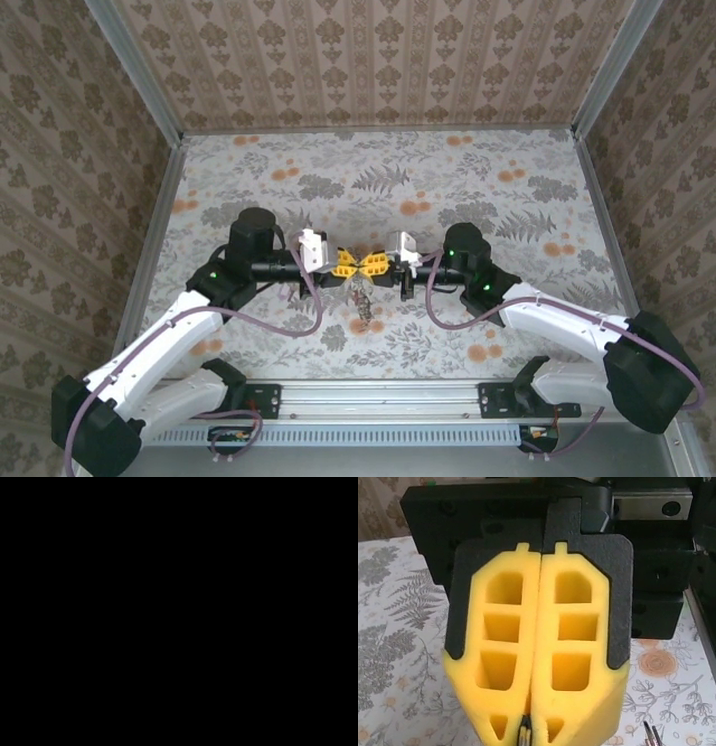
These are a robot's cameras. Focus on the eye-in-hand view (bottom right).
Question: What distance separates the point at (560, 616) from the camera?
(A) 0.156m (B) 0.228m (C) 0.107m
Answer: C

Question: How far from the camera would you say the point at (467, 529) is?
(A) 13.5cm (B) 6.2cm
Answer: A

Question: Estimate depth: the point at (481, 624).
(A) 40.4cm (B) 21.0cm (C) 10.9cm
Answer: C

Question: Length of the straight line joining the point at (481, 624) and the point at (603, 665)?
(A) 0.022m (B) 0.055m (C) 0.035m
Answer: C

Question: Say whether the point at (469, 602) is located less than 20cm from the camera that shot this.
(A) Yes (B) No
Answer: A

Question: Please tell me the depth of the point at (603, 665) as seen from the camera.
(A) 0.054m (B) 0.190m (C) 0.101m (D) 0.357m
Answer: C

